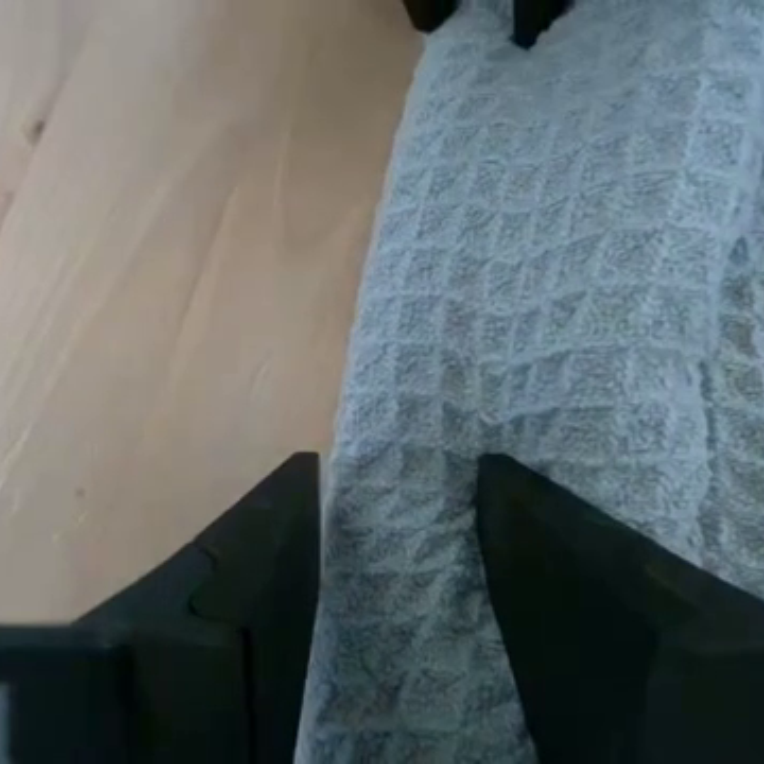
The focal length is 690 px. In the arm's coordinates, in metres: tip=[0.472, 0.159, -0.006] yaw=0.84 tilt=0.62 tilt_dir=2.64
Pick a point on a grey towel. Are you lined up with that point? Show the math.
Grey towel: pixel (688, 308)
Going straight down, the gripper lands at: (406, 500)
Error right in the image ≈ 0.042 m
Error up in the image ≈ 0.026 m
Image right, in the arm's axes = (cos(yaw), sin(yaw)) = (cos(0.84), sin(0.84)) = (0.667, 0.745)
Image up, in the arm's axes = (-sin(yaw), cos(yaw)) = (-0.745, 0.667)
Move = error right · image right + error up · image up = 0.042 · (0.667, 0.745) + 0.026 · (-0.745, 0.667) = (0.009, 0.049) m
New position = tip + move = (0.472, 0.159) + (0.009, 0.049) = (0.481, 0.208) m
Length of the move = √(0.009² + 0.049²) = 0.050 m
Lined up (within 0.02 m)? 0.050 ≥ 0.02, so no
